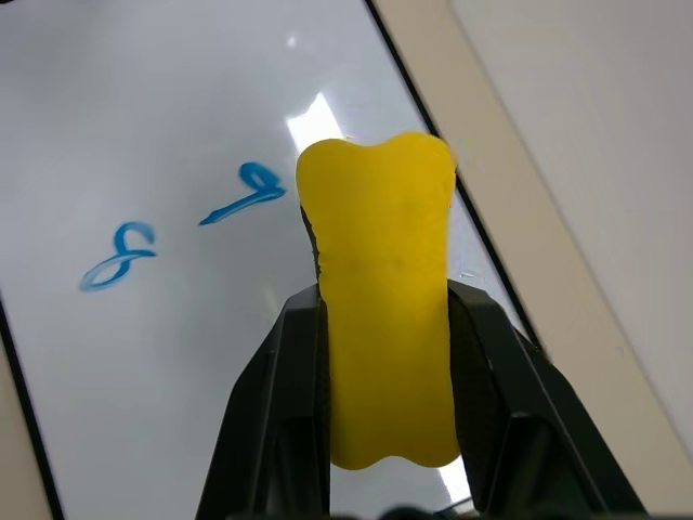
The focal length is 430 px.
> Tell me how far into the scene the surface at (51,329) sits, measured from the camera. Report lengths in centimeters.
15.5 centimeters
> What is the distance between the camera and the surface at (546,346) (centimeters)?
15.6 centimeters
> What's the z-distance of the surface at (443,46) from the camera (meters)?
0.176 meters
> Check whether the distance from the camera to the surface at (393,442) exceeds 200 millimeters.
no
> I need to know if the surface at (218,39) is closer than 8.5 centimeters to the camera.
no
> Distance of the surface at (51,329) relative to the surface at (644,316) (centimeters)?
22.3 centimeters
